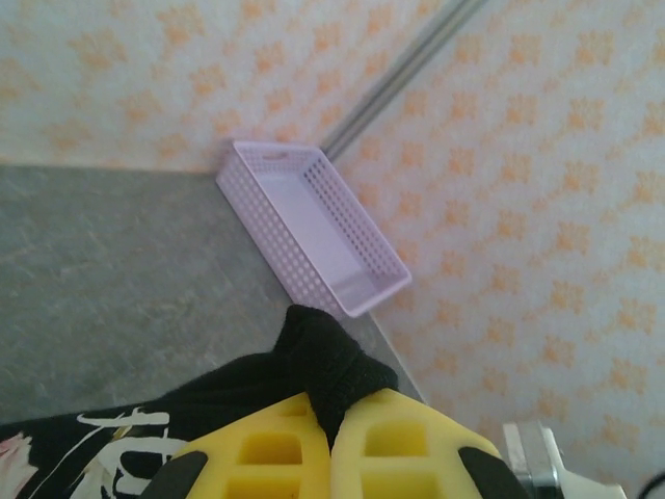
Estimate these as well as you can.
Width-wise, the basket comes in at 34 centimetres.
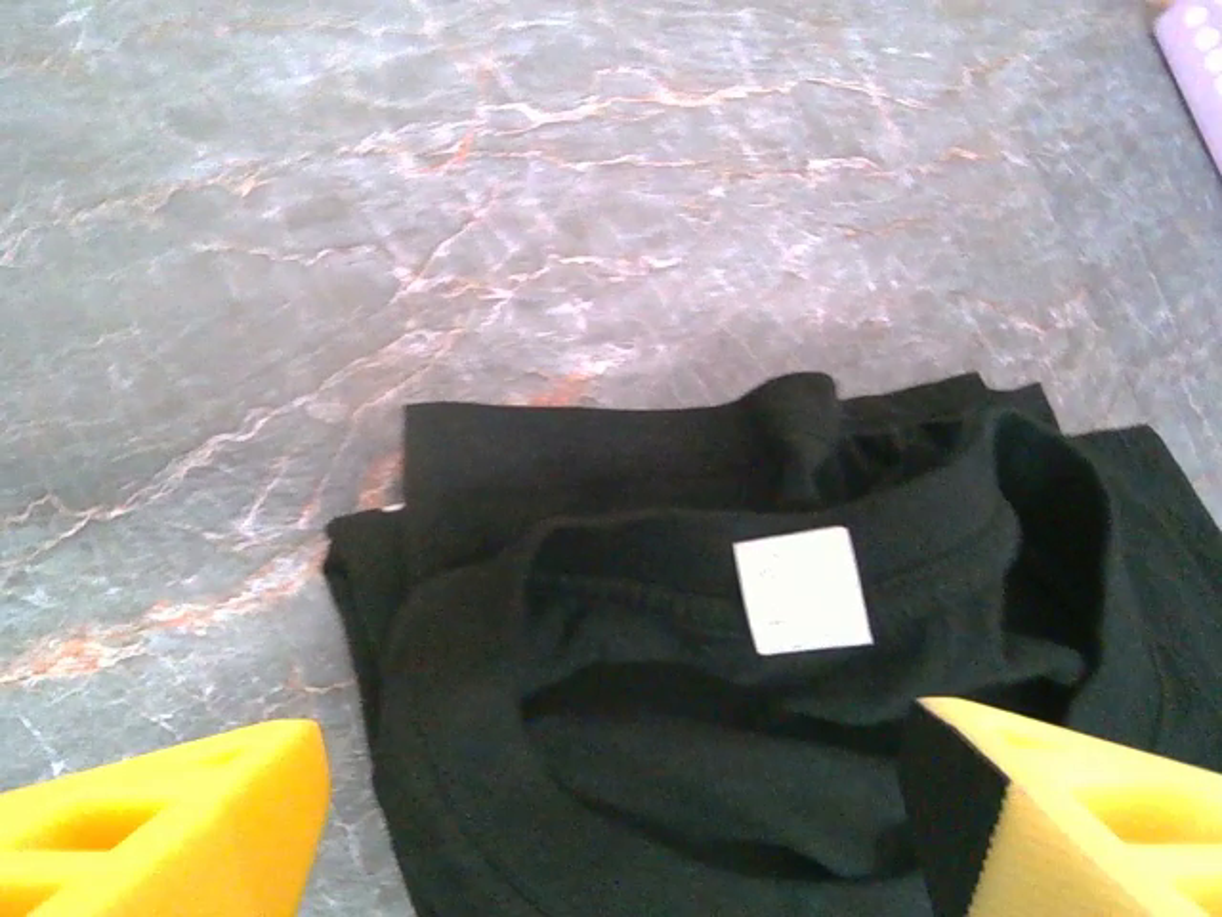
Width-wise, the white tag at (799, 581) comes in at 3 centimetres.
